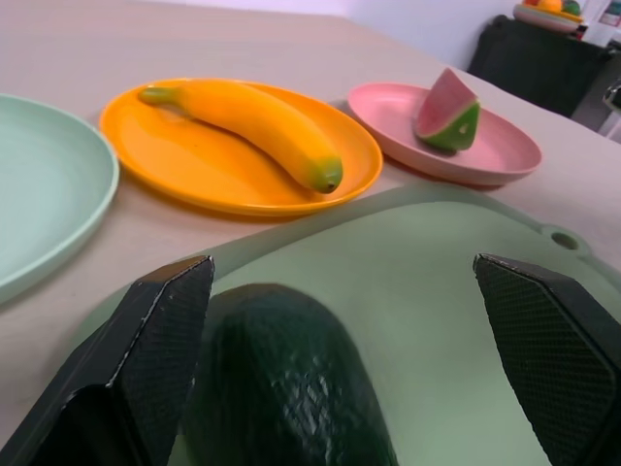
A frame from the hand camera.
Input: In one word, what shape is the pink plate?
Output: Round
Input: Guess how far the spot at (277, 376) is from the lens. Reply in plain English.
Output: The photo places the spot at (277, 376) at a depth of 9.7 centimeters.
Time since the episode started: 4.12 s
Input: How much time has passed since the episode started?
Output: 4.12 s
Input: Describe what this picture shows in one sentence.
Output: A robot gripper reaches over a green board with a dark green item on it, near plates holding a toy banana and a watermelon wedge on a light table.
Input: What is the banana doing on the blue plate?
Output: The plate is orange, not blue.
